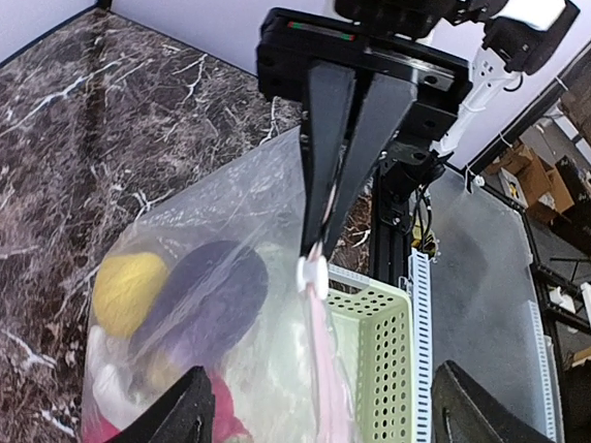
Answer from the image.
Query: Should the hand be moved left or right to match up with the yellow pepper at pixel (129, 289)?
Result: left
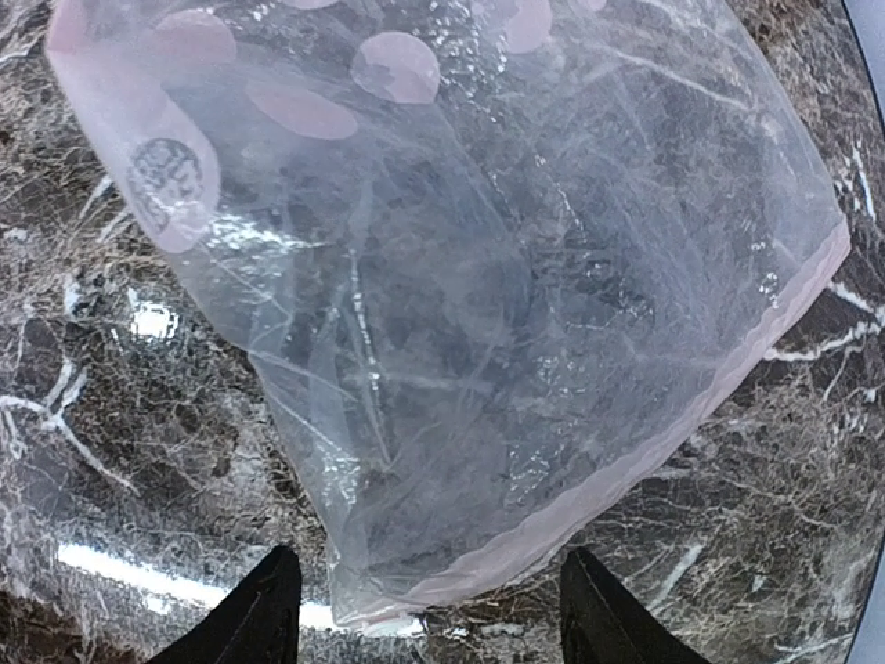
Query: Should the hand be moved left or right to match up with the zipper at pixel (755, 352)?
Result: right
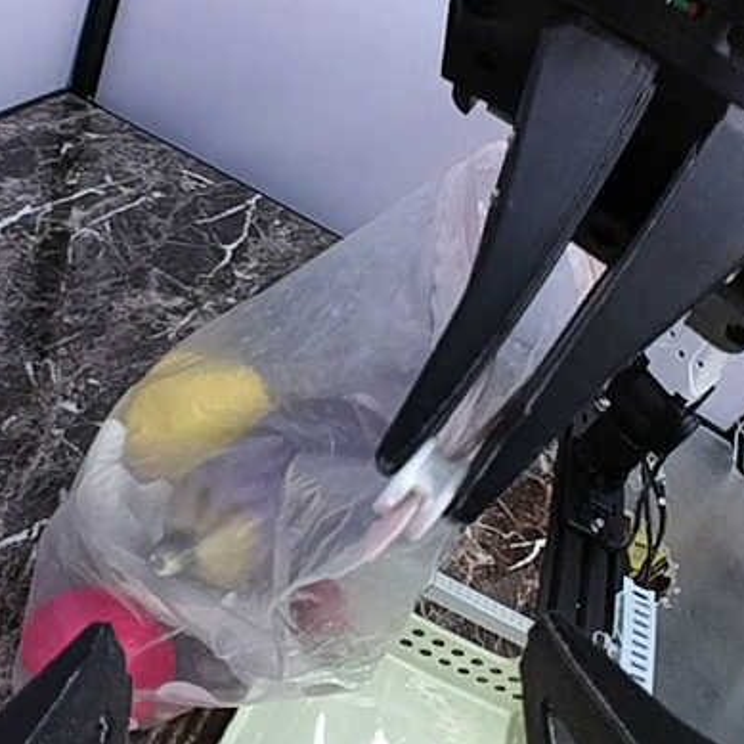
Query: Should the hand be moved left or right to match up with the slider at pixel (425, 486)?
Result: right
